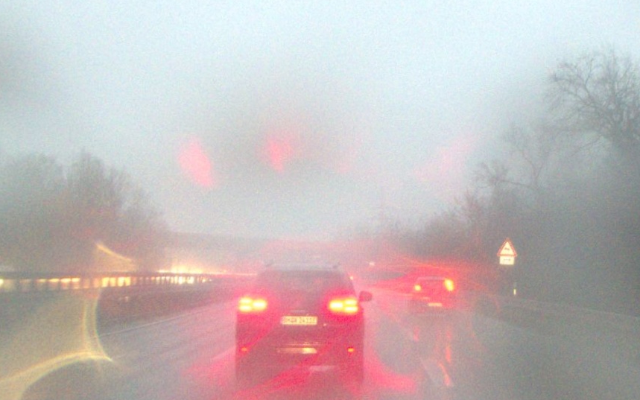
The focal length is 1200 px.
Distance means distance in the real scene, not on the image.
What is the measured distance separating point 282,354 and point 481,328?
1375 inches

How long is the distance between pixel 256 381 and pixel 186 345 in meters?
1.00

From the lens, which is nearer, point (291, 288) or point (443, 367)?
point (291, 288)

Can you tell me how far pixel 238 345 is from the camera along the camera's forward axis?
15928mm

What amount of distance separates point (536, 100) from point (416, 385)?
115 ft

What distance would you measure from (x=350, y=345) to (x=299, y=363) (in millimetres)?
713

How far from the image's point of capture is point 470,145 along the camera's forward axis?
50209mm

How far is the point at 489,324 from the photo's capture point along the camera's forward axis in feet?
164

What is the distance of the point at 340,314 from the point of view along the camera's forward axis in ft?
52.1

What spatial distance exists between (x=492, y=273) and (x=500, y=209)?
8.50 ft

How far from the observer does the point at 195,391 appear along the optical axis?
51.8 feet

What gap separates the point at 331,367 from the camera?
15850 millimetres

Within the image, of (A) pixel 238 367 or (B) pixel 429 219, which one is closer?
(A) pixel 238 367

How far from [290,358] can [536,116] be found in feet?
117

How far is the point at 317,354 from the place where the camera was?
15.8 m

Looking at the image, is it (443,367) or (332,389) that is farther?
(443,367)

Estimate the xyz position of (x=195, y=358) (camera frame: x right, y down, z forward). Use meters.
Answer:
(-1.62, 1.99, 16.03)

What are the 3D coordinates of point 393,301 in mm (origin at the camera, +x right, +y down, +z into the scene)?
(969, 1281, 15958)

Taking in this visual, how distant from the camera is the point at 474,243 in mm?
50160

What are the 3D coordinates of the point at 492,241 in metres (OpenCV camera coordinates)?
(7.22, 1.66, 50.03)

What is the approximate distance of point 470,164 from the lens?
50.2 meters
